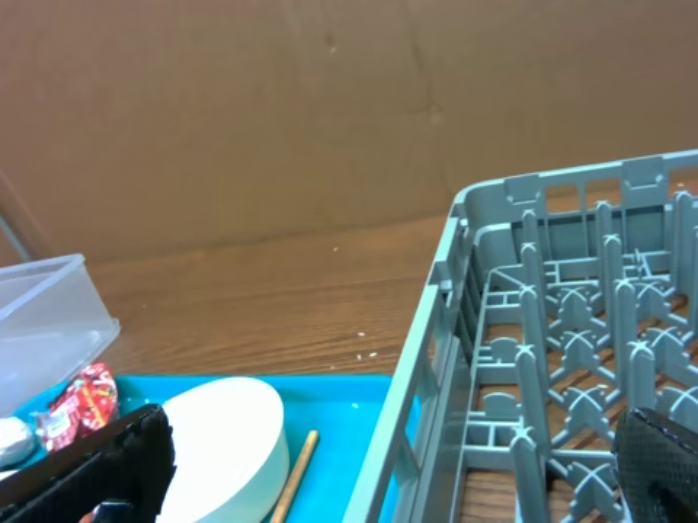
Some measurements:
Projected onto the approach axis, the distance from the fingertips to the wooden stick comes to 0.131 m.
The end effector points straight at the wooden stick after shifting 0.067 m to the left and 0.186 m down.
